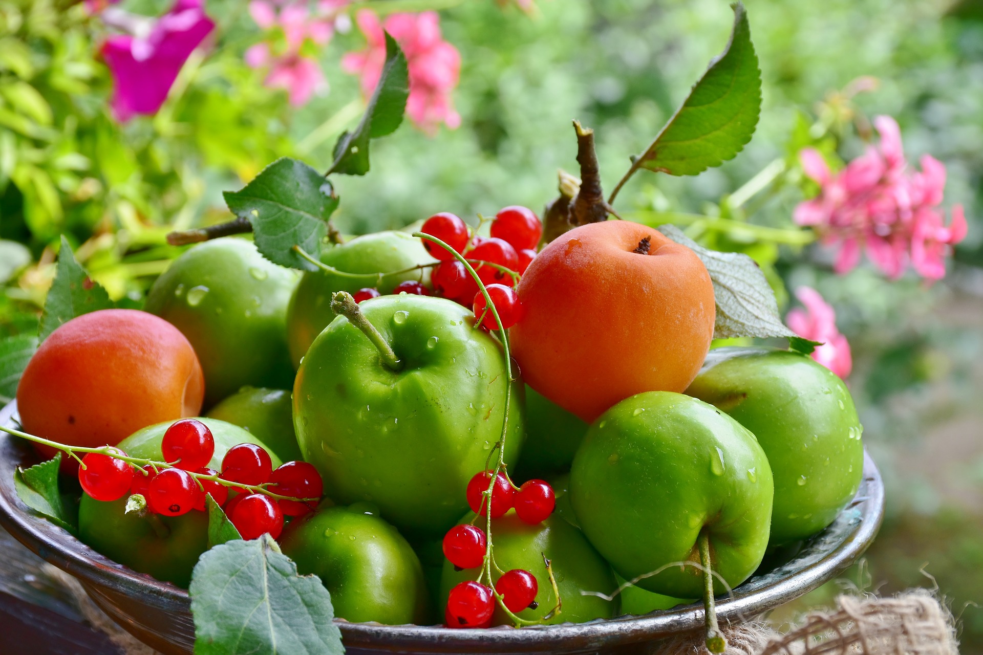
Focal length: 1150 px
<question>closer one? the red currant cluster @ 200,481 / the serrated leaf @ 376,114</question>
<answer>Out of the red currant cluster @ 200,481 and the serrated leaf @ 376,114, closest to the camera is the red currant cluster.</answer>
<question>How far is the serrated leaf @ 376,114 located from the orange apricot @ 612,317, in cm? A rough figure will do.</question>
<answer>In the real scene, the serrated leaf @ 376,114 and the orange apricot @ 612,317 are separated by 9 centimeters, point to point.</answer>
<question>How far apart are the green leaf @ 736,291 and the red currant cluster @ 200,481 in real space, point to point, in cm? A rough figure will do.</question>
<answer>The distance of the green leaf @ 736,291 from the red currant cluster @ 200,481 is about 13 centimeters.</answer>
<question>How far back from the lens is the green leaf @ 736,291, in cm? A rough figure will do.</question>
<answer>From the viewpoint of this photo, the green leaf @ 736,291 is 27 centimeters away.</answer>
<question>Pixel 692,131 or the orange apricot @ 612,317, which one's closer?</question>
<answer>Comparing the orange apricot @ 612,317 with pixel 692,131, the nearer to the camera is the orange apricot @ 612,317.</answer>
